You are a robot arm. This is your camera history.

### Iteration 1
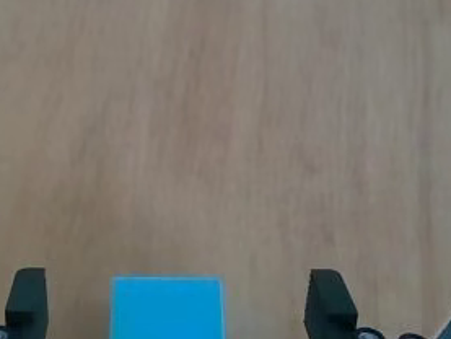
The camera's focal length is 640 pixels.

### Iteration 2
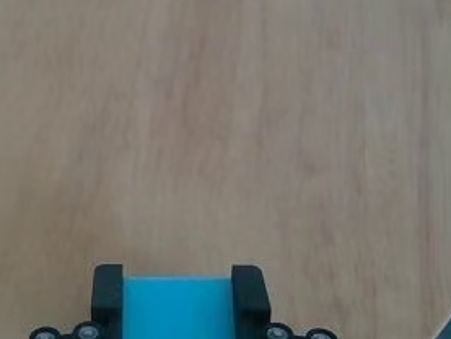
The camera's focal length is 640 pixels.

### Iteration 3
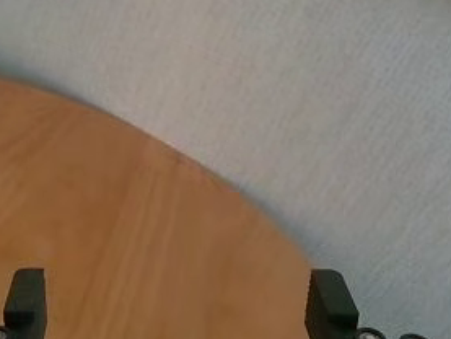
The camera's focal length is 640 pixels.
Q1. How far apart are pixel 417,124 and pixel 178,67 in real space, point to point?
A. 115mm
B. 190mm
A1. B.

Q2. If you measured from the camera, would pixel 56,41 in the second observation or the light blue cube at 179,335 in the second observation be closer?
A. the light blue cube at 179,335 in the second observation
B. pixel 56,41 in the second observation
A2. A.

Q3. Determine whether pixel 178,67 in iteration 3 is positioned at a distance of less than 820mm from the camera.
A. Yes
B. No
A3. A.

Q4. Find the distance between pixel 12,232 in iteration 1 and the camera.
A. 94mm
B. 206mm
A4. B.

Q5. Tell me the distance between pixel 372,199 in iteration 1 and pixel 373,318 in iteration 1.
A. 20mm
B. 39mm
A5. B.

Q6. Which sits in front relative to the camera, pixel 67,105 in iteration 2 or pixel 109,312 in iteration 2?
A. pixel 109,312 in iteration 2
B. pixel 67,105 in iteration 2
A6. A.

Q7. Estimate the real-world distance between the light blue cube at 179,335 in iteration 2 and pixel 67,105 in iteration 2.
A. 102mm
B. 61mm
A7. A.

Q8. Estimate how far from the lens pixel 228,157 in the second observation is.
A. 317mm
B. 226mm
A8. B.

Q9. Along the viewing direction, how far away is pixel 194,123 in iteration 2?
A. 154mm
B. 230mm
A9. B.

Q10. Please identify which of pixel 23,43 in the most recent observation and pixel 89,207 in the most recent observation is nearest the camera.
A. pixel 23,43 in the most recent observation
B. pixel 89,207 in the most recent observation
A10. B.

